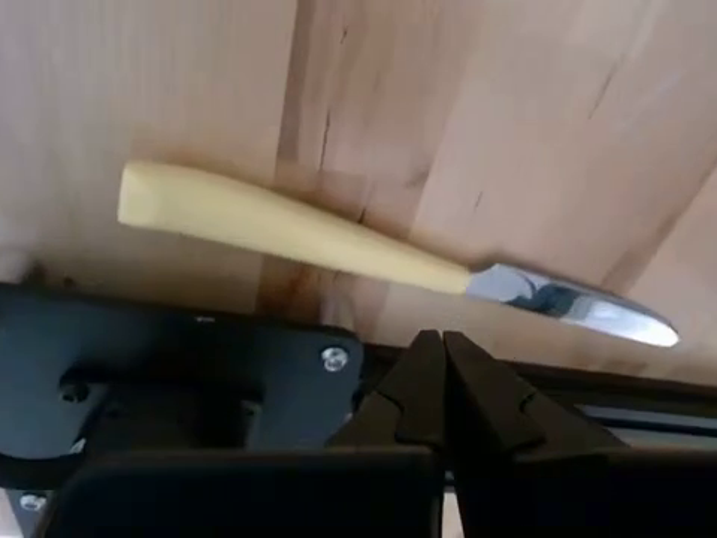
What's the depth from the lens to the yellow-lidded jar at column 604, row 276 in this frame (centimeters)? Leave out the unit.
Not in view.
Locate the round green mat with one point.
Not visible.
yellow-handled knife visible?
Yes.
